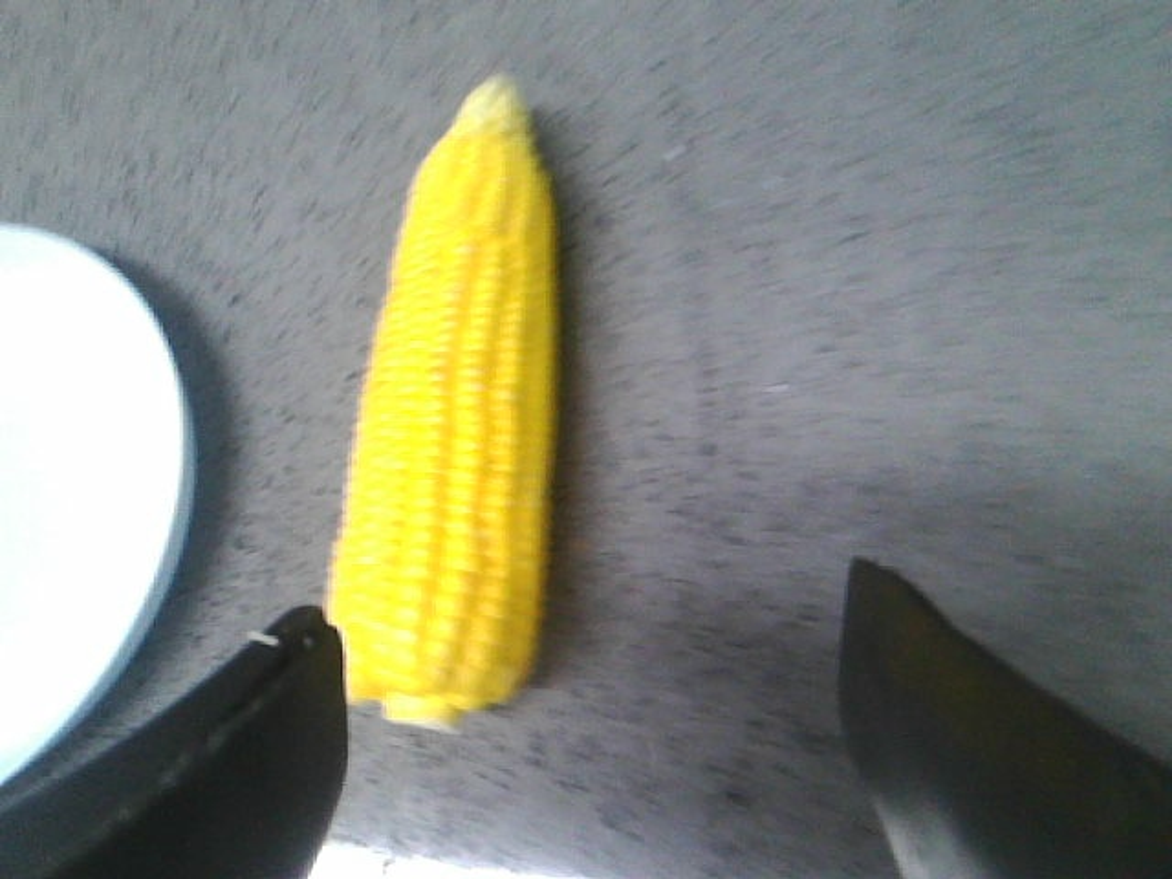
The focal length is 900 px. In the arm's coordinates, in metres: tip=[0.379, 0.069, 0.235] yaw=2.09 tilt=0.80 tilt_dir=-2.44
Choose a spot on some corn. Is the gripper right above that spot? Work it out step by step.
Corn: pixel (436, 575)
Where the gripper would land: (692, 741)
Error right in the picture: about -0.050 m
Error up in the picture: about 0.033 m
Picture right, in the arm's axes = (cos(yaw), sin(yaw)) = (cos(2.09), sin(2.09)) = (-0.496, 0.868)
Picture up, in the arm's axes = (-sin(yaw), cos(yaw)) = (-0.868, -0.496)
Move = error right * picture right + error up * picture up = -0.050 * (-0.496, 0.868) + 0.033 * (-0.868, -0.496) = (-0.004, -0.060) m
Goal = tip + move = (0.379, 0.069) + (-0.004, -0.060) = (0.375, 0.009) m
Length of the move = sqrt((-0.004)^2 + (-0.060)^2) = 0.060 m
Lined up (within 0.02 m)? 0.060 >= 0.02, so no
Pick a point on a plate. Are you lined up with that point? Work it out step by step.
Plate: pixel (96, 429)
Where the gripper would land: (692, 741)
Error right in the picture: about -0.173 m
Error up in the picture: about 0.094 m
Picture right, in the arm's axes = (cos(yaw), sin(yaw)) = (cos(2.09), sin(2.09)) = (-0.496, 0.868)
Picture up, in the arm's axes = (-sin(yaw), cos(yaw)) = (-0.868, -0.496)
Move = error right * picture right + error up * picture up = -0.173 * (-0.496, 0.868) + 0.094 * (-0.868, -0.496) = (0.004, -0.197) m
Goal = tip + move = (0.379, 0.069) + (0.004, -0.197) = (0.383, -0.128) m
Length of the move = sqrt(0.004^2 + (-0.197)^2) = 0.197 m
Lined up (within 0.02 m)? 0.197 >= 0.02, so no
